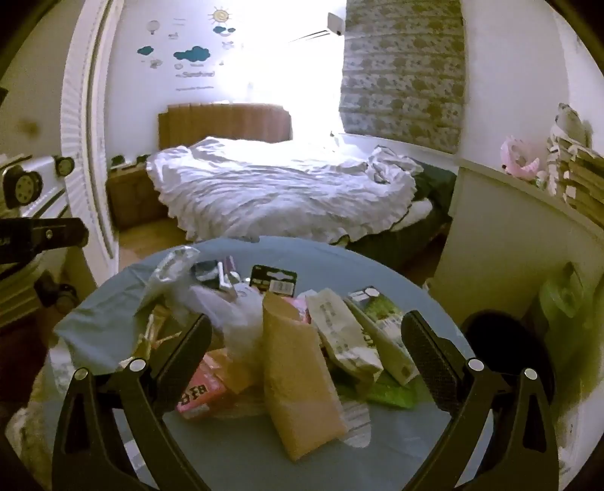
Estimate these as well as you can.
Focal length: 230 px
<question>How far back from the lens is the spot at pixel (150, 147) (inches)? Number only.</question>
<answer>69</answer>
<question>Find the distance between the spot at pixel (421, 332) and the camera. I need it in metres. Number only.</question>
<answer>0.08</answer>
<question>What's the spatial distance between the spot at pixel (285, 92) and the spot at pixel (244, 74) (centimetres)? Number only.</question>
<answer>59</answer>
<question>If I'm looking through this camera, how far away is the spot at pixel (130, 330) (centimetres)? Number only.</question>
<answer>22</answer>
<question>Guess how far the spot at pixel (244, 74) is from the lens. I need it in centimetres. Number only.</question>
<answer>202</answer>
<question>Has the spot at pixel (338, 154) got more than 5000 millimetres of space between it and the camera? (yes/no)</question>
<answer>no</answer>
